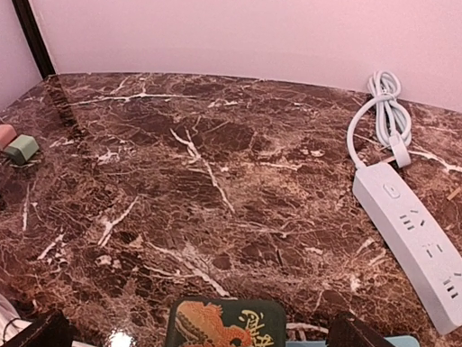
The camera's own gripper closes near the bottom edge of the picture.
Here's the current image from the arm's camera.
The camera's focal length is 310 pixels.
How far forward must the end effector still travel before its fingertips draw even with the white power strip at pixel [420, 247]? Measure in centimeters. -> approx. 9.5 centimeters
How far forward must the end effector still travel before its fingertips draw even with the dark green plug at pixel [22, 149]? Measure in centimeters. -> approx. 32.3 centimeters
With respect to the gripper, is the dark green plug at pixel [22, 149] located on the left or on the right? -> left
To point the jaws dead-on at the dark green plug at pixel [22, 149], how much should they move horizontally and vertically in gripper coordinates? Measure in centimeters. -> 26.6 centimeters left, 5.3 centimeters down
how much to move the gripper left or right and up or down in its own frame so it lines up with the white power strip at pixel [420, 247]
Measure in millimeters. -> 177 millimeters right, 51 millimeters down
